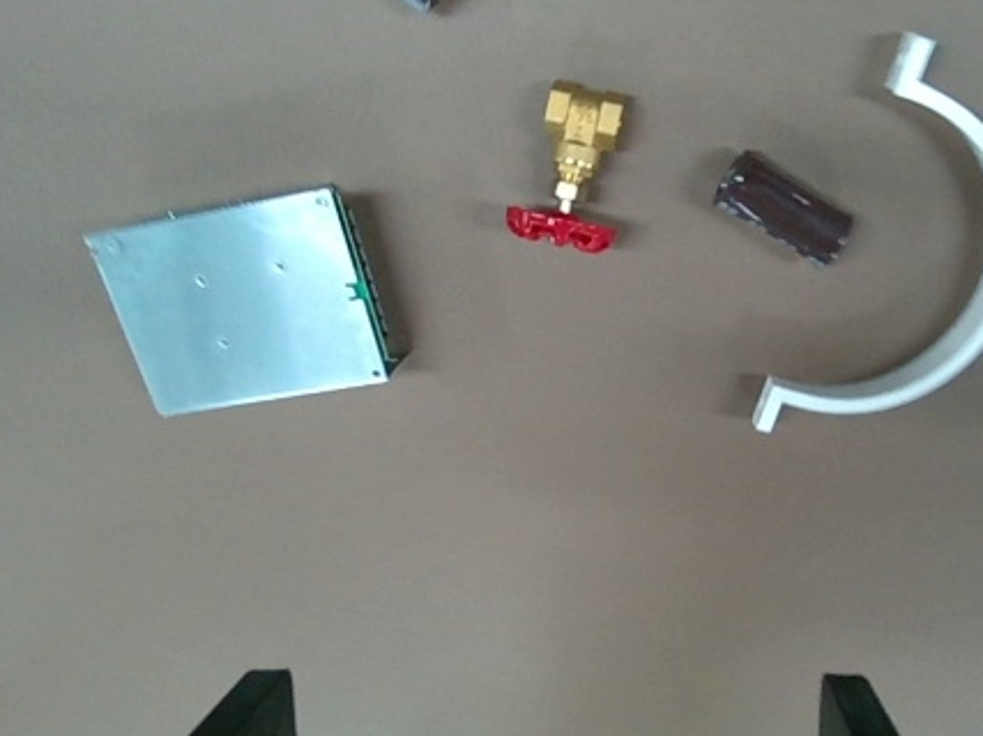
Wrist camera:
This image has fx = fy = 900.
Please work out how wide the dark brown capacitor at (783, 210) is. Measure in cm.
2.8 centimeters

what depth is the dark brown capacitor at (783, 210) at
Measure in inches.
16.4 inches

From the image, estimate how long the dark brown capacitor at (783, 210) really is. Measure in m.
0.064 meters

